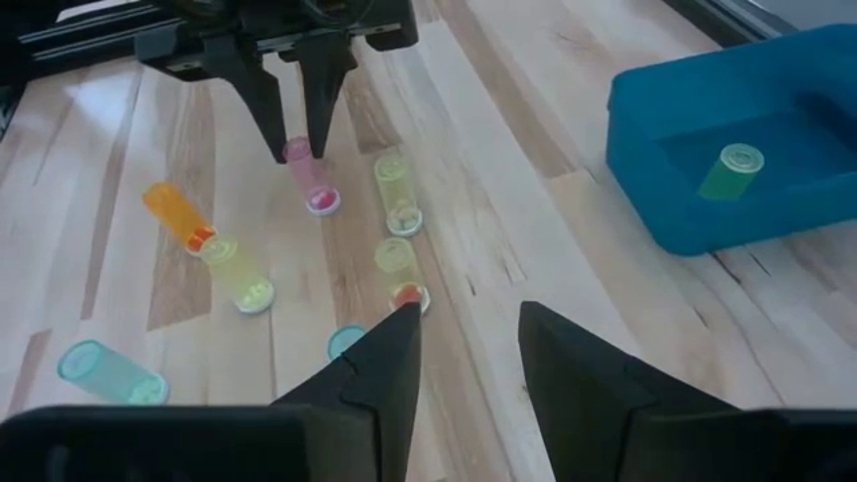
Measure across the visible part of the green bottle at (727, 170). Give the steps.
Actual span ≈ 2.2 cm
Edge pixels: (715, 163), (748, 183)
Span in the image = √((748 − 715)² + (183 − 163)²) = 39 px
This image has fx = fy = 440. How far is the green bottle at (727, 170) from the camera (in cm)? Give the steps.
Depth = focal length × actual span ÷ span in the image = 440 × 2.2 ÷ 39 = 24.8 cm
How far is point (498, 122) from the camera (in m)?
0.383
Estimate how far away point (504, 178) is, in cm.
34.6
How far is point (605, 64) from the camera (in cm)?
41.2
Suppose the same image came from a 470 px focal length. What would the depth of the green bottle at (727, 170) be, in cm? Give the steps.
Depth = focal length × actual span ÷ span in the image = 470 × 2.2 ÷ 39 = 26.5 cm
